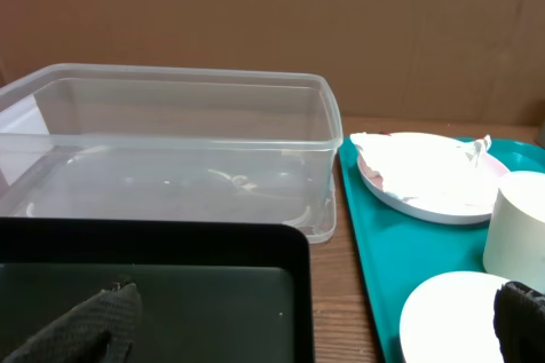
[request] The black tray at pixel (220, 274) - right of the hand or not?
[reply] No.
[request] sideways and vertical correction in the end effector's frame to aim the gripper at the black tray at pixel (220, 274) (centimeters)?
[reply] left by 8.1; down by 14.4
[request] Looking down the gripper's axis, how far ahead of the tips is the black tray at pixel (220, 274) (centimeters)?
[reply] 16.5
